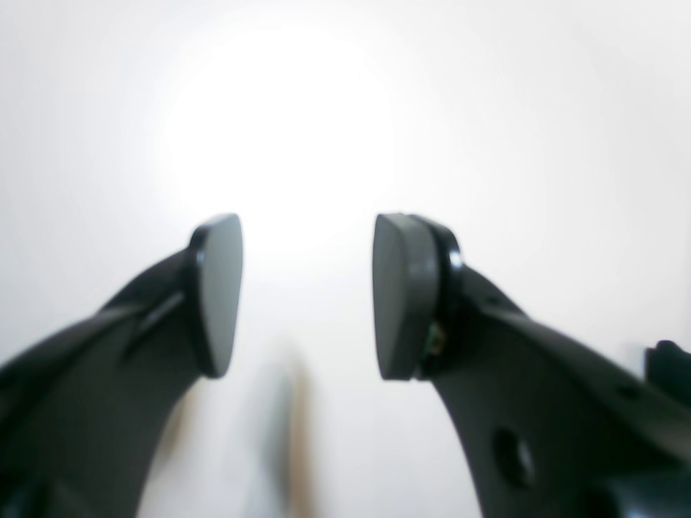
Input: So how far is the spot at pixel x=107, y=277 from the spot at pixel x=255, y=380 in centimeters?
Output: 8.1cm
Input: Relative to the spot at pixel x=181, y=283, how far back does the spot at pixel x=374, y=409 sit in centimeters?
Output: 10.8cm
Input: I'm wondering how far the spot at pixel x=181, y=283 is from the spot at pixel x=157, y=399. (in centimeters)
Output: 2.5cm
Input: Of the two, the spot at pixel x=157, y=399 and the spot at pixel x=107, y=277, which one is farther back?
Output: the spot at pixel x=107, y=277
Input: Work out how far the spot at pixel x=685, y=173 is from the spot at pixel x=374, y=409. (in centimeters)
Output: 26.9cm
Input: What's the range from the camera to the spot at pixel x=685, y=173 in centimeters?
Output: 28.3cm
